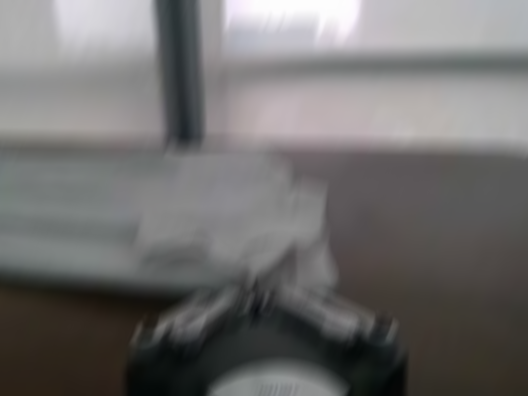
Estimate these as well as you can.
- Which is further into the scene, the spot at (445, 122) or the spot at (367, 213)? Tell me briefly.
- Farther: the spot at (445, 122)
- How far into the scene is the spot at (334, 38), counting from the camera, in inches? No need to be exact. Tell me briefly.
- 32 inches, roughly.
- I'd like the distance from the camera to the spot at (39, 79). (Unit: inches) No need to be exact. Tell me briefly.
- Close to 34 inches.
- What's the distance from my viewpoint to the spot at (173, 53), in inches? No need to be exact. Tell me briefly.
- Estimated at 34 inches.
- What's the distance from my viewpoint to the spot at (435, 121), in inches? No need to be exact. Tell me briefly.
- 33 inches, roughly.
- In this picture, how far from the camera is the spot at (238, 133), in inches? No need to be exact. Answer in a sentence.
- The spot at (238, 133) sits about 35 inches away.
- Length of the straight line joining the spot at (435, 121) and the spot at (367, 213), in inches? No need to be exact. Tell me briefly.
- About 20 inches.
